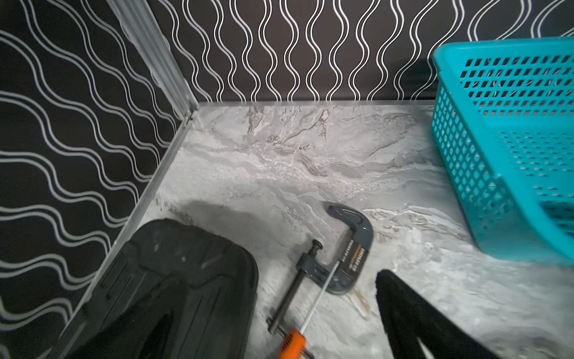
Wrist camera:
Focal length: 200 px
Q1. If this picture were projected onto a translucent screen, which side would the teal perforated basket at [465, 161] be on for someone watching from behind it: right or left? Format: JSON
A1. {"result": "left"}

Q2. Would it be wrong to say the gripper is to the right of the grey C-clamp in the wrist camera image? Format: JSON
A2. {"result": "yes"}

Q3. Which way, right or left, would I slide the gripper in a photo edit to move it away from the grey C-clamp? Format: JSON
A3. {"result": "left"}

